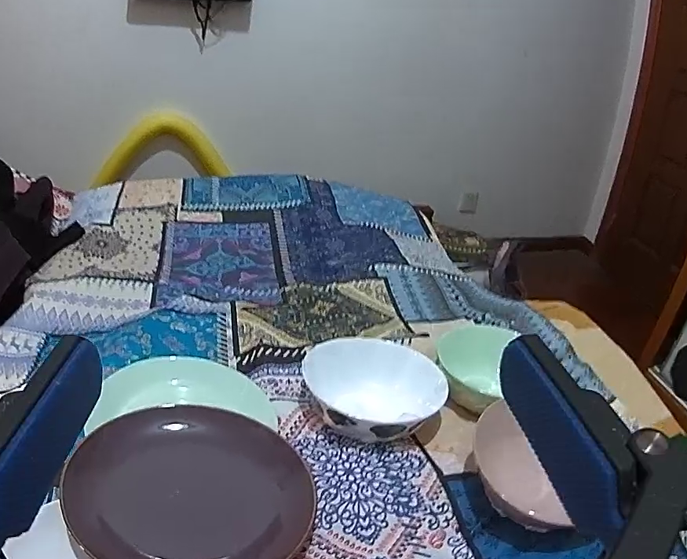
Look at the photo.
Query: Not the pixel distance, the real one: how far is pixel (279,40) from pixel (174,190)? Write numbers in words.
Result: Three feet.
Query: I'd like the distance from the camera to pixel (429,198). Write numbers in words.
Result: Six feet.
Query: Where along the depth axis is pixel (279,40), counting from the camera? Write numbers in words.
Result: Five feet.
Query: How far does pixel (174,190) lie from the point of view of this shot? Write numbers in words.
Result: Three feet.
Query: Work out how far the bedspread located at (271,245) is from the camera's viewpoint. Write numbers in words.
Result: Three feet.
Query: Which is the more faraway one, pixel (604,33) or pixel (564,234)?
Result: Pixel (564,234).
